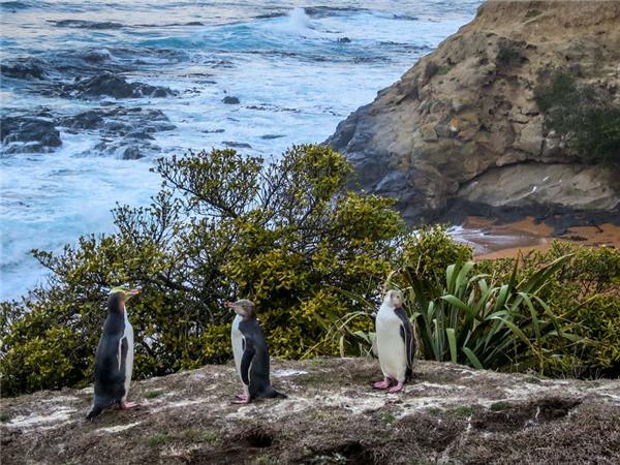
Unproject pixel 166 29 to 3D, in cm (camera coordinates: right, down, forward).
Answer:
(-845, -1198, 5612)

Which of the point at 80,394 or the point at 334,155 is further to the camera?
the point at 334,155

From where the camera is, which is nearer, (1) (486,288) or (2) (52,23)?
(1) (486,288)

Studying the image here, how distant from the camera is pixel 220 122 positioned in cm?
3744

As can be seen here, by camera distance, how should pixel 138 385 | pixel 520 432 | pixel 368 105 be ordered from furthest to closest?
1. pixel 368 105
2. pixel 138 385
3. pixel 520 432

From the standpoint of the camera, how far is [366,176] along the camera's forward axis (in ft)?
84.3

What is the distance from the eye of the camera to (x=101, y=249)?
981 centimetres

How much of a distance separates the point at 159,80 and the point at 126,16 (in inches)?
697

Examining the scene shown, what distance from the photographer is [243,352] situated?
6590 mm

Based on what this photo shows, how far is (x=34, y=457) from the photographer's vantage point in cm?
616

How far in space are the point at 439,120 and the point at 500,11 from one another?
13.0ft

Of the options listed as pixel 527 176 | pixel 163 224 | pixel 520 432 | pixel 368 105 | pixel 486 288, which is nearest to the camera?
pixel 520 432

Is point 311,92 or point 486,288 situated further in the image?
point 311,92

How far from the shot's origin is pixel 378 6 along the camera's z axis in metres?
68.4

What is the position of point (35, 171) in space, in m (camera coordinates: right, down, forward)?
(-8.70, -1.95, 30.16)

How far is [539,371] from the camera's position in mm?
8703

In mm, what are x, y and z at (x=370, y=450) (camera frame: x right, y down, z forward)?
(364, 1311, 5734)

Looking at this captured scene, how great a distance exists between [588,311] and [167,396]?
4860mm

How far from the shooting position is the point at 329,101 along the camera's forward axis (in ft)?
137

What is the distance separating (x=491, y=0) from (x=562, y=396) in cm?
2221

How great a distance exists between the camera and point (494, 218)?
23.1 m

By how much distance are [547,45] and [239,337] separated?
20120 mm

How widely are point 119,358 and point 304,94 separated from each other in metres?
37.0
